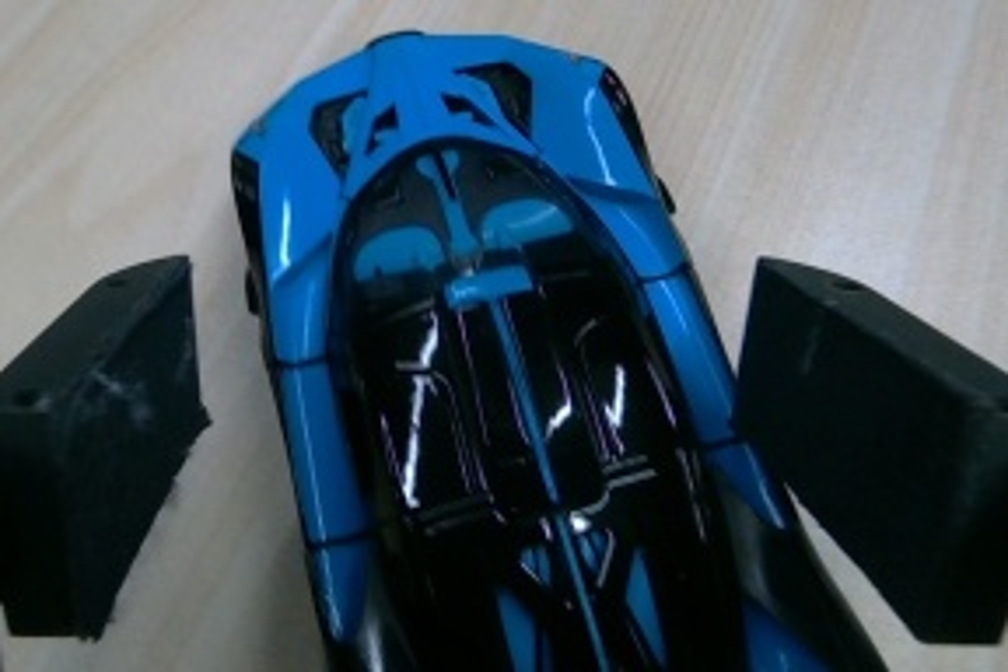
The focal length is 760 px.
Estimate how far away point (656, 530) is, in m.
0.079
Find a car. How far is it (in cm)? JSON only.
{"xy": [547, 519], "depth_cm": 7.8}
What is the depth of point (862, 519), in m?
0.073
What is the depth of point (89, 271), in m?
0.143
